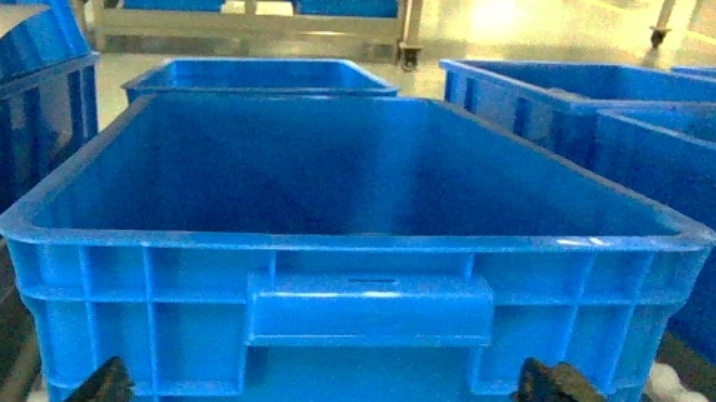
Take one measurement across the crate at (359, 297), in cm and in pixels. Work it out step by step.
Real span ≈ 29.4 cm
Edges: (35, 315), (693, 280)
Span in the image = √((693 - 35)² + (315 - 280)²) = 659 px
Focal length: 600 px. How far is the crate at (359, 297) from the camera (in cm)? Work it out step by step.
Depth = focal length × real span / span in the image = 600 × 29.4 / 659 = 26.8 cm
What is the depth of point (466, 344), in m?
0.252
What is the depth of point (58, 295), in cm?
25.1
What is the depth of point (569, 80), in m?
1.059
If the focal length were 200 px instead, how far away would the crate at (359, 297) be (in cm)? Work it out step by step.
Depth = focal length × real span / span in the image = 200 × 29.4 / 659 = 8.9 cm
